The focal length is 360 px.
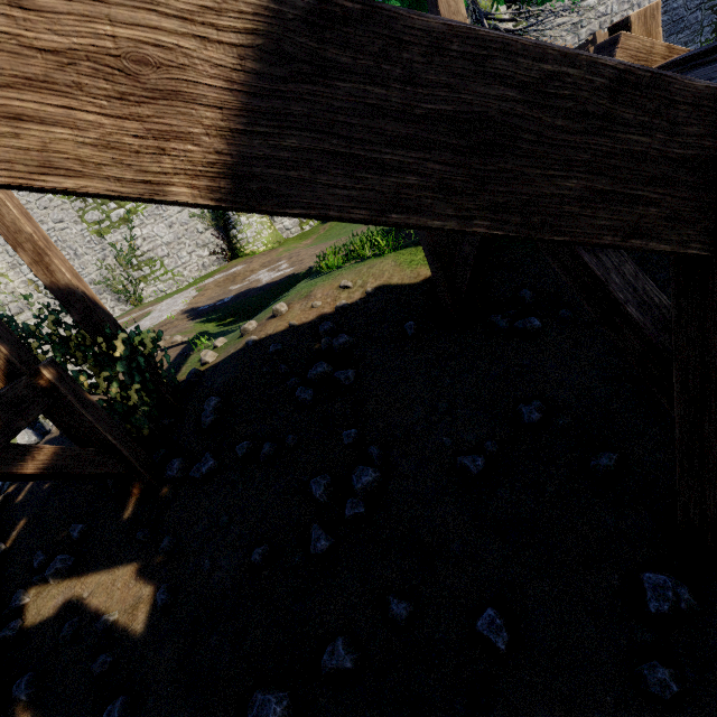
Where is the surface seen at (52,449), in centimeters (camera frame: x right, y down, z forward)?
(-318, 95, 371)

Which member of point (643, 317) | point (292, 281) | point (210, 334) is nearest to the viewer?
point (643, 317)

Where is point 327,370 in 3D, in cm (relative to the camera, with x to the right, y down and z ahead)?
(-43, 16, 497)

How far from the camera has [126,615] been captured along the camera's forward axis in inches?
143

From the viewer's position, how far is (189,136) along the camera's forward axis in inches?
35.5

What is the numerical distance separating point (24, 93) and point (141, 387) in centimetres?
547

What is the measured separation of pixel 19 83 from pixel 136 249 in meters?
28.4

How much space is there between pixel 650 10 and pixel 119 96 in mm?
5508

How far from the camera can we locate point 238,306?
14.3 metres

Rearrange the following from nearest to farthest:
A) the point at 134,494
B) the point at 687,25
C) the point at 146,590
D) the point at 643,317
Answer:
the point at 643,317, the point at 146,590, the point at 134,494, the point at 687,25

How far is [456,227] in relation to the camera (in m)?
1.13

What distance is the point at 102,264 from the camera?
79.2 feet

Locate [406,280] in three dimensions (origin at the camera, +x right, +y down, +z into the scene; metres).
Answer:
(0.77, -1.26, 5.79)

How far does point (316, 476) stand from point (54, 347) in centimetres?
405

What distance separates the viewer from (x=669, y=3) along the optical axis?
22.4 m

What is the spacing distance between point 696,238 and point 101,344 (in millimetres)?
5976

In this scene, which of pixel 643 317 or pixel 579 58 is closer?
pixel 579 58

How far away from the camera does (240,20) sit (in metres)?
0.84

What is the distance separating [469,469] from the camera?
10.9ft

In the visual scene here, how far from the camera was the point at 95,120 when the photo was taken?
0.85 metres

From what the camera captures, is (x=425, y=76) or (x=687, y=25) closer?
(x=425, y=76)

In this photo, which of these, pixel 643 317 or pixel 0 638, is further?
pixel 0 638

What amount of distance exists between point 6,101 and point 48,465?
3984mm
